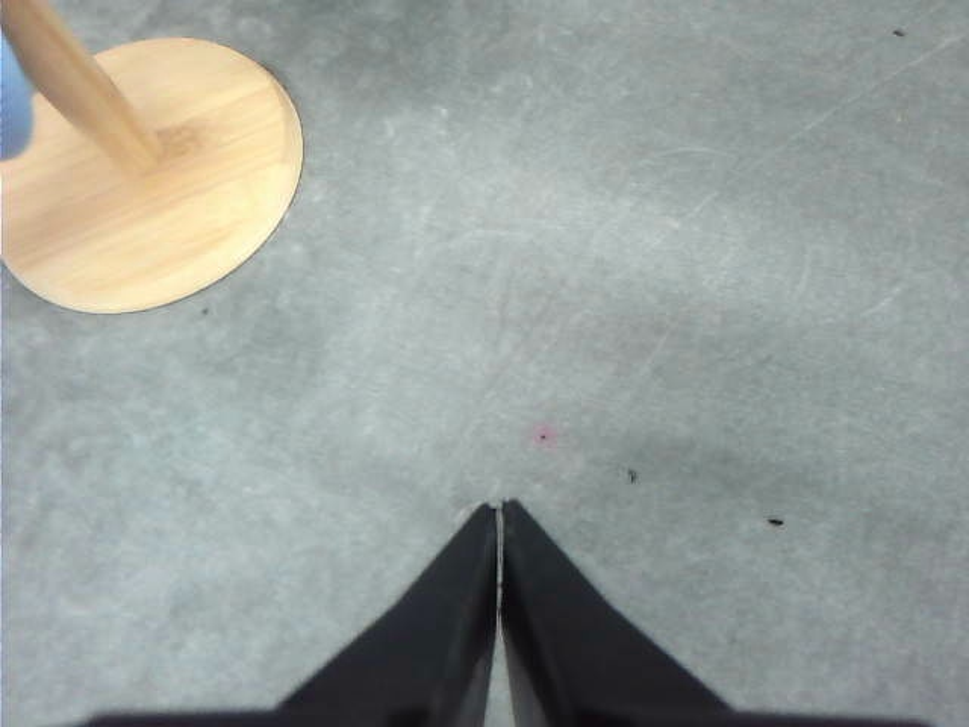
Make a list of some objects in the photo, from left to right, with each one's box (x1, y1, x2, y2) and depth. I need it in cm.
- wooden mug holder: [0, 0, 303, 314], 31.4 cm
- blue mug: [0, 33, 32, 159], 21.3 cm

